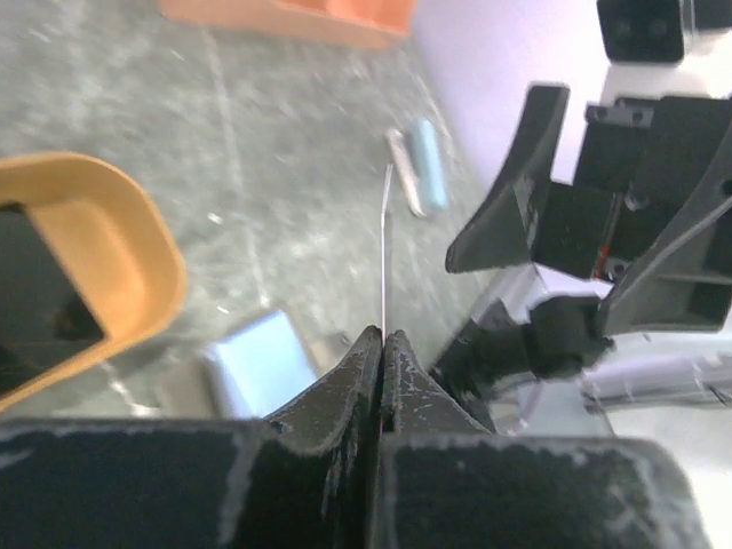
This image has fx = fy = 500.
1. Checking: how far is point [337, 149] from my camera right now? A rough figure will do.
Estimated at 51 centimeters.
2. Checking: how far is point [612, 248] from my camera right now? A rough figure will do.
Estimated at 26 centimeters.
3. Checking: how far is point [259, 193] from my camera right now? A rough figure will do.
Estimated at 41 centimeters.
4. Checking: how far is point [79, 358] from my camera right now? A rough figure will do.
Estimated at 27 centimeters.
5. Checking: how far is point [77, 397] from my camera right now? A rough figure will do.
Estimated at 27 centimeters.
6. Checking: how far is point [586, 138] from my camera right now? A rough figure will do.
Estimated at 27 centimeters.
